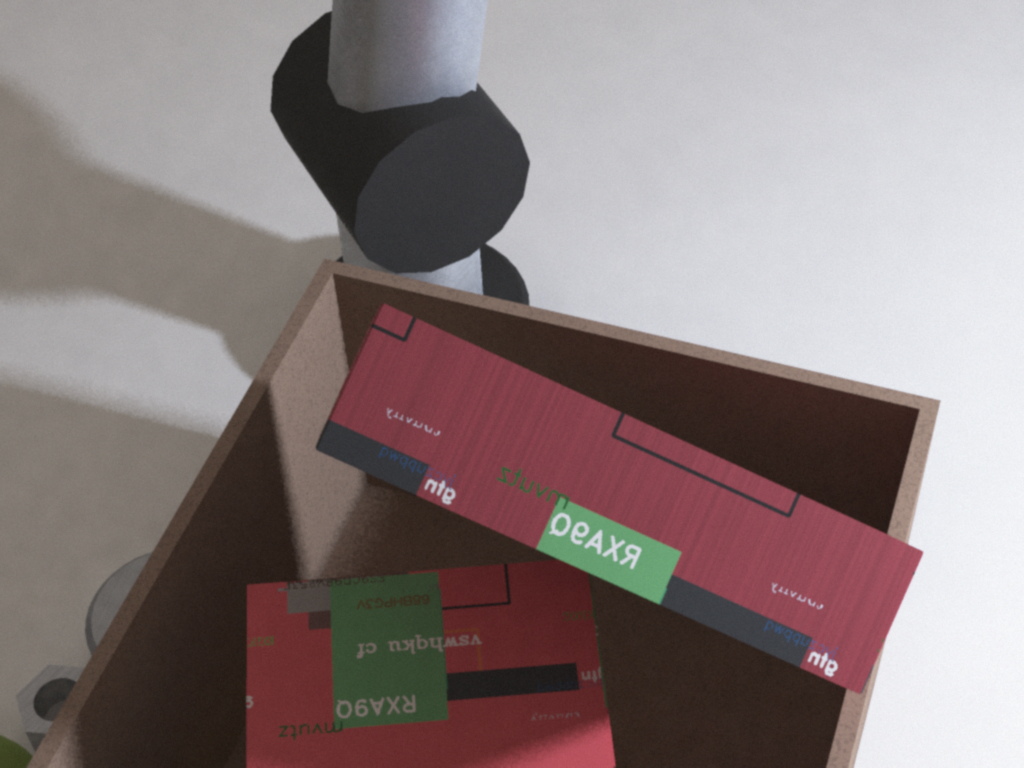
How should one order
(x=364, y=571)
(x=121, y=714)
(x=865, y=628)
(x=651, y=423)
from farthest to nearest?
(x=364, y=571)
(x=651, y=423)
(x=121, y=714)
(x=865, y=628)

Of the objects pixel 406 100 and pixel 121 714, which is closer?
pixel 121 714

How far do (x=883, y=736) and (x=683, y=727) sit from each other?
98mm

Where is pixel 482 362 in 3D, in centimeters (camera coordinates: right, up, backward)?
(-1.0, 0.7, -60.3)

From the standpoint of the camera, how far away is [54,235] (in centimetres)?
111.9

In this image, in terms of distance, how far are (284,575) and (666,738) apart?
0.207 metres

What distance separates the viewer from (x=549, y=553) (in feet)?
1.987

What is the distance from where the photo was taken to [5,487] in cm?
98.6

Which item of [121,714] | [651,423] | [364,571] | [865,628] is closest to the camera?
[865,628]

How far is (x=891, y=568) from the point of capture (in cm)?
61.8

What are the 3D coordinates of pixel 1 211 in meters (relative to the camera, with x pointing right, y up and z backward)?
(-0.331, 0.112, -1.136)

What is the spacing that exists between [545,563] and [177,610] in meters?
0.163

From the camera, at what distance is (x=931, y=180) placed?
1.121 metres

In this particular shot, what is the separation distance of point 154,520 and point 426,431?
40.7 centimetres

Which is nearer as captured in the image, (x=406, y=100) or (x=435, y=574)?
(x=435, y=574)

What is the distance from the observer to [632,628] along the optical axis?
2.972ft

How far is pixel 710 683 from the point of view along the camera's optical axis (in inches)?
34.76

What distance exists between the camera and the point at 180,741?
0.801 m

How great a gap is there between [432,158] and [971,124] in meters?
0.450

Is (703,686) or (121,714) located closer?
(121,714)

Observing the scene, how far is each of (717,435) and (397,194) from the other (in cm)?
19.9

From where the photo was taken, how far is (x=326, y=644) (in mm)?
718

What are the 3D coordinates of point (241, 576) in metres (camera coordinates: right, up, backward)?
(-0.127, -0.091, -0.826)
